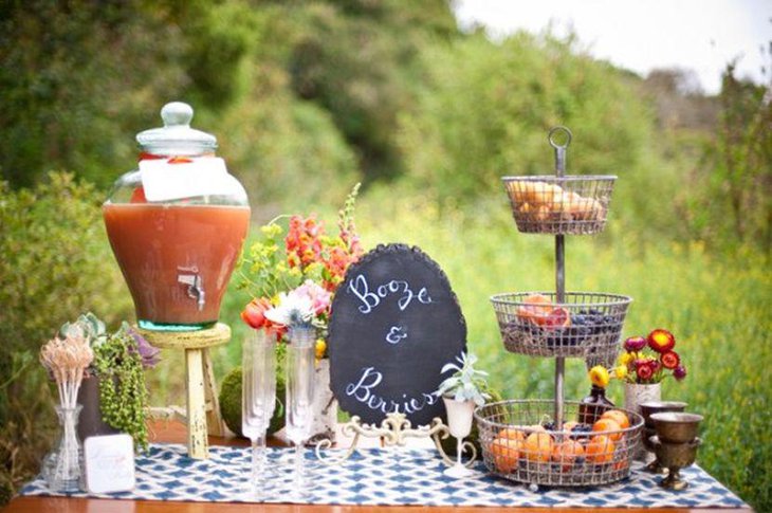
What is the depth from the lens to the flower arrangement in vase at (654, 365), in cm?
225.0
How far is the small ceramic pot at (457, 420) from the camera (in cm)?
213.7
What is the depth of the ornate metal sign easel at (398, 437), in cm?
219.9
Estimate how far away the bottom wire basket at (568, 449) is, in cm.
202.3
